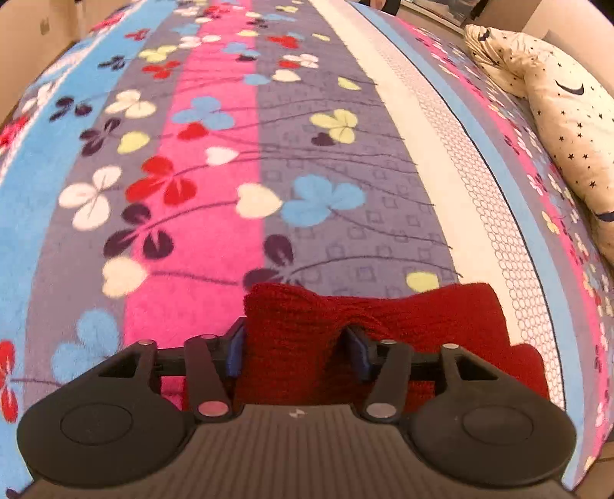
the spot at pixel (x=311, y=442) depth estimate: 50mm
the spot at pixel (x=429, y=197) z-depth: 324mm
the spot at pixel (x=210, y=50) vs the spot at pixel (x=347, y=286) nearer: the spot at pixel (x=347, y=286)
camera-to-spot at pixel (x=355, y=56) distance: 485mm
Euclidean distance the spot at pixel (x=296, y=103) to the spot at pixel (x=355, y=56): 286mm
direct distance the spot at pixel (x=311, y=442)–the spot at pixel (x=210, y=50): 525mm
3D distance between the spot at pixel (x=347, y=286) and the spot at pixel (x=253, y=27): 568mm
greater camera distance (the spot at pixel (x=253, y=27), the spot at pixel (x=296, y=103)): the spot at pixel (x=253, y=27)
